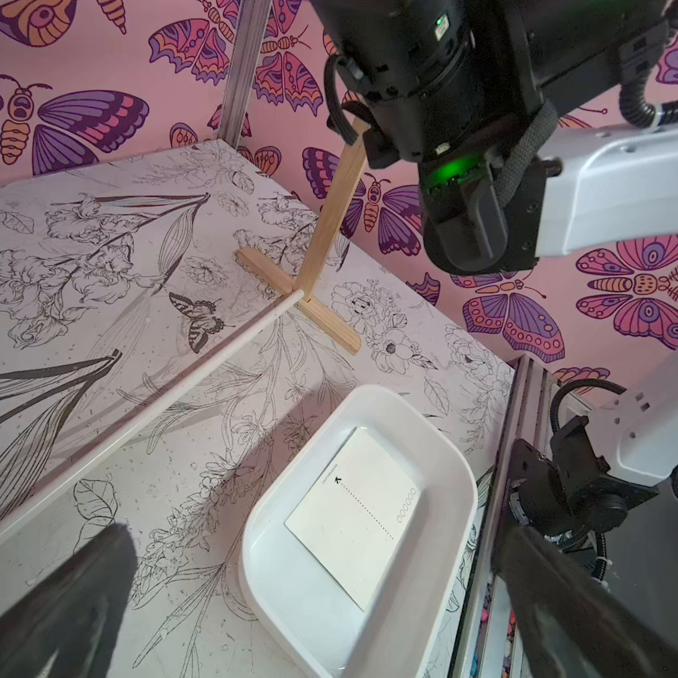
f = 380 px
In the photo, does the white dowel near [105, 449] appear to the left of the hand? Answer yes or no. yes
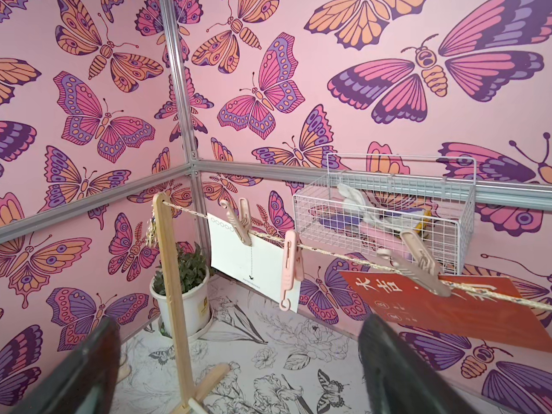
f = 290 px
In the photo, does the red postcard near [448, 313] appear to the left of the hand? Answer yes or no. no
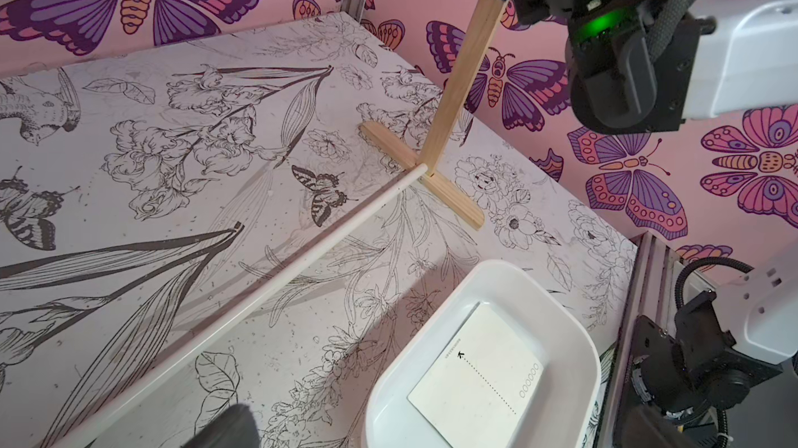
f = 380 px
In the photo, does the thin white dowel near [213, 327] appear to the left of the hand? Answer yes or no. yes
